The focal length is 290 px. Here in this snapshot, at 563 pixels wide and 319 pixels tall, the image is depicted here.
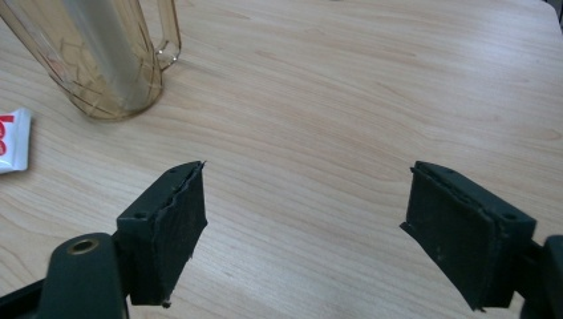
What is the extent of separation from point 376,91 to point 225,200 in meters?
0.156

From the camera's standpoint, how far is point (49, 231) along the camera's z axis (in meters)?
0.168

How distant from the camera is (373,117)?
0.741 ft

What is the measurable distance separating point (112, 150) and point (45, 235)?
0.065 metres

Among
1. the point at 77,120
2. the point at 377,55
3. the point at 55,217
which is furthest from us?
the point at 377,55

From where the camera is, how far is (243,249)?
16.3 centimetres

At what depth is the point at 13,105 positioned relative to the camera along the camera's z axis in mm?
231

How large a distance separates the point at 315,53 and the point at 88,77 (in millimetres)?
188

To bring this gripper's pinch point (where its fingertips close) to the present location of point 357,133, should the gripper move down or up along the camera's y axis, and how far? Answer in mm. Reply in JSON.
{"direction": "up", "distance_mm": 26}

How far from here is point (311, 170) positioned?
0.642ft

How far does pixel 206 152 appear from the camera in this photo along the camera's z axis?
204 mm

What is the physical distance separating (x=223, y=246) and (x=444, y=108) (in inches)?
7.88

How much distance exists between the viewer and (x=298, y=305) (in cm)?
14.7

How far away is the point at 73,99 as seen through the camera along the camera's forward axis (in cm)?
20.7

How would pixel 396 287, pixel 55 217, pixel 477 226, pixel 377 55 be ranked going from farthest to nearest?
pixel 377 55
pixel 55 217
pixel 396 287
pixel 477 226

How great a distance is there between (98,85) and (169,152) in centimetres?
6.6

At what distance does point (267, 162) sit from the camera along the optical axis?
19.9cm

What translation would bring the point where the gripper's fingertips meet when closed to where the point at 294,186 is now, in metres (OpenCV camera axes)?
(0.000, 0.011, 0.076)

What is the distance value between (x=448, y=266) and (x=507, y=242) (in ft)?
0.068

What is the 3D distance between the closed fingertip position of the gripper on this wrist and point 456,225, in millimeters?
54

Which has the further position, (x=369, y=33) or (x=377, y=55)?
(x=369, y=33)

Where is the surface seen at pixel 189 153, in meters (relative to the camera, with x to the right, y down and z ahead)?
(-0.065, -0.004, 0.203)

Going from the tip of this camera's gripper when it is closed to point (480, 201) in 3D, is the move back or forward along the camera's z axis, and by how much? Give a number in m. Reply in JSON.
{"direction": "back", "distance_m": 0.043}

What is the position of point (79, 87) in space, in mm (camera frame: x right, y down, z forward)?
(-139, -50, 197)

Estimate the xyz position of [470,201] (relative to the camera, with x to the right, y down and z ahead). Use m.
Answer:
(0.047, 0.011, 0.071)

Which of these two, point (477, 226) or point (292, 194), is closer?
point (477, 226)

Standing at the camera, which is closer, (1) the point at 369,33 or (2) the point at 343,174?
(2) the point at 343,174
